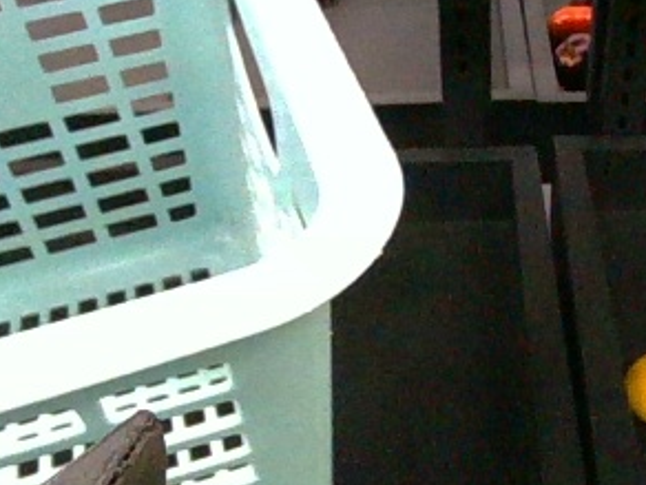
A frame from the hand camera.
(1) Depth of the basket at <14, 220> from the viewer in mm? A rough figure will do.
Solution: Roughly 447 millimetres.
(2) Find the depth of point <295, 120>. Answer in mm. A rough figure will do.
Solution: Roughly 231 millimetres.
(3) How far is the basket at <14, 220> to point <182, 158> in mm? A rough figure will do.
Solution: Roughly 84 millimetres.
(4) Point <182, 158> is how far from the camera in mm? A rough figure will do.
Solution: Roughly 447 millimetres.
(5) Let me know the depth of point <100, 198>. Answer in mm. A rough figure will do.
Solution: Roughly 451 millimetres.
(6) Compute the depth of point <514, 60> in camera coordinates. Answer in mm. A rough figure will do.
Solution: Roughly 987 millimetres.
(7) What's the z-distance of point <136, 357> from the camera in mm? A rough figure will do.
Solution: Roughly 173 millimetres.
